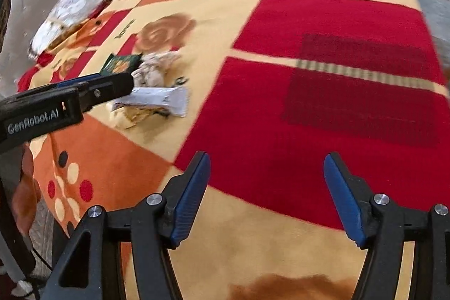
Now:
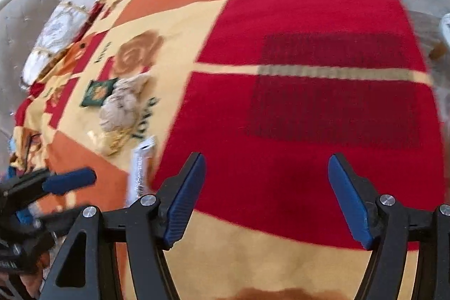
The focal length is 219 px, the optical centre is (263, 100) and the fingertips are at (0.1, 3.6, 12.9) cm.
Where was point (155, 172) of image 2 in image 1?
[180, 149]
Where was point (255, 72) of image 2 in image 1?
[292, 64]
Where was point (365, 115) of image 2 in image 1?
[392, 115]
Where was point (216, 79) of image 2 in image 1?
[252, 66]
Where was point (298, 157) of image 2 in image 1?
[329, 146]
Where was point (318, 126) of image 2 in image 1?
[350, 120]
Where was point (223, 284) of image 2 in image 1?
[239, 270]
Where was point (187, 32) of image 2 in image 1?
[222, 20]
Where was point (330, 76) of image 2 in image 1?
[362, 77]
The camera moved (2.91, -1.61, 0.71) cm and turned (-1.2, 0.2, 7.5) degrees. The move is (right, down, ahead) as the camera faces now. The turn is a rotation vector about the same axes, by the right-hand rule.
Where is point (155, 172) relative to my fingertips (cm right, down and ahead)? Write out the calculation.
In image 1: (180, 149)
Lens distortion: too large to triangulate
Depth ≈ 17.7 cm
Right of the camera ≈ -10.0 cm
Down from the camera ≈ 6.6 cm
From the fingertips = (right, down, depth) - fingertips = (-10.0, 6.6, 17.7) - (0.1, 3.6, 12.9) = (-10.1, 3.0, 4.8) cm
If I closed now, would that point be between the fingertips? no
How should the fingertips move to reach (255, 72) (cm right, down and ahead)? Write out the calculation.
In image 1: (292, 64)
Lens distortion: small
Without the rotation = (292, 64) rotated by (1.2, -0.2, -7.5) degrees = (286, 56)
Parallax in x = 286 - 255 = 31 px
Pixels from centre = 286 - 263 = 23 px
Depth = (focal length × move right - pixels from centre × move ahead) / parallax = (219 × 2.91 - 23 × 0.71) / 31 = (637.29 - 16.33) / 31 = 620.96 / 31 = 20.0 cm
Right of the camera = (x - centre x) × depth / focal length = (255 - 263) × 20.0 / 219 = -0.7 cm
Down from the camera = (y - centre y) × depth / focal length = (72 - 100) × 20.0 / 219 = -2.6 cm
From the fingertips = (right, down, depth) - fingertips = (-0.7, -2.6, 20.0) - (0.1, 3.6, 12.9) = (-0.8, -6.2, 7.1) cm
If I closed now, would that point be between the fingertips? no
